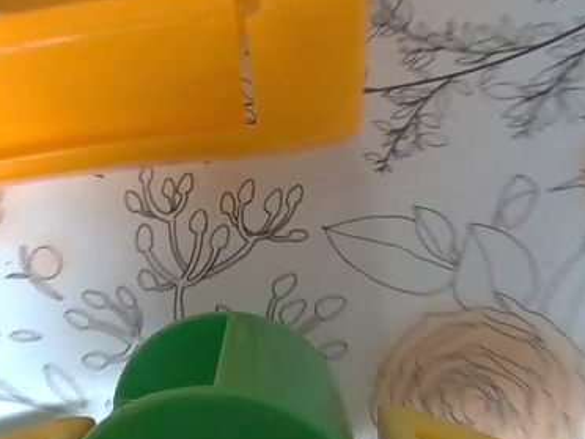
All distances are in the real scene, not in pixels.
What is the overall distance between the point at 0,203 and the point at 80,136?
0.05 meters

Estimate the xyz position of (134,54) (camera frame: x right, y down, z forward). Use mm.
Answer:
(-21, -22, 79)

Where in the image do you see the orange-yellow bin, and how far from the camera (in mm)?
(27, 101), 81 mm

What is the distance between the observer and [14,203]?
12.0 cm

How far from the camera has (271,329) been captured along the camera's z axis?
0.336ft

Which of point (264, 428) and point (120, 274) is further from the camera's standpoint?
point (120, 274)

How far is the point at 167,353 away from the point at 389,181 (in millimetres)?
53

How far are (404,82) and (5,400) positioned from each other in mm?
103

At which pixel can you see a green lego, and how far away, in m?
(246, 370), 0.079 m

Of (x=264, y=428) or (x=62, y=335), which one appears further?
(x=62, y=335)

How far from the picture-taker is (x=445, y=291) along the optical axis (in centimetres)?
12.2

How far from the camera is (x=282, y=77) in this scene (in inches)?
3.23

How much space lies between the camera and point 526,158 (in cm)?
12.1

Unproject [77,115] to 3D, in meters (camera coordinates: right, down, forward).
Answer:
(-0.030, -0.015, 0.084)

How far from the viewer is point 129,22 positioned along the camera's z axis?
3.00 inches

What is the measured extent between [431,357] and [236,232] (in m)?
0.04

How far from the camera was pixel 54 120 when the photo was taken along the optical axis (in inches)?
3.30

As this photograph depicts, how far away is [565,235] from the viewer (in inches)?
4.79
